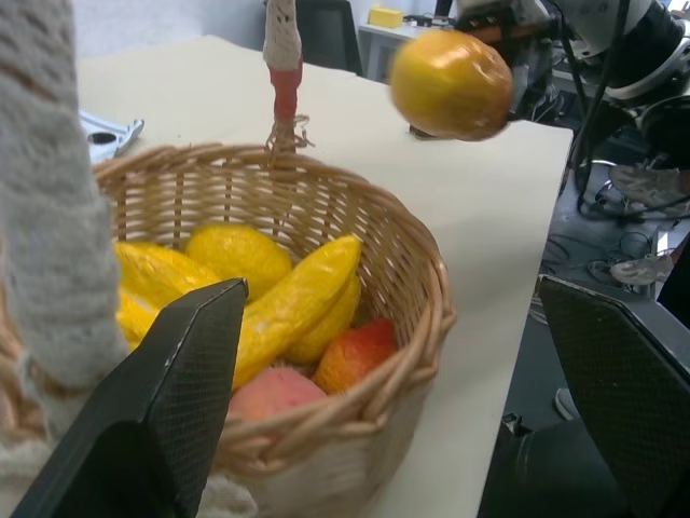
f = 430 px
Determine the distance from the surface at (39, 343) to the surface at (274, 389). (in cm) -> About 11.6 cm
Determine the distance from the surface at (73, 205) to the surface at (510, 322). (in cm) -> About 31.2 cm
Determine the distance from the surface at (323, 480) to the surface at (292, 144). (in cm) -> About 18.9 cm
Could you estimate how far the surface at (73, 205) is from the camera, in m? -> About 0.075 m
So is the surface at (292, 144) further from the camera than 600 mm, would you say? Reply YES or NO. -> NO
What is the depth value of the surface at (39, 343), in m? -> About 0.076 m
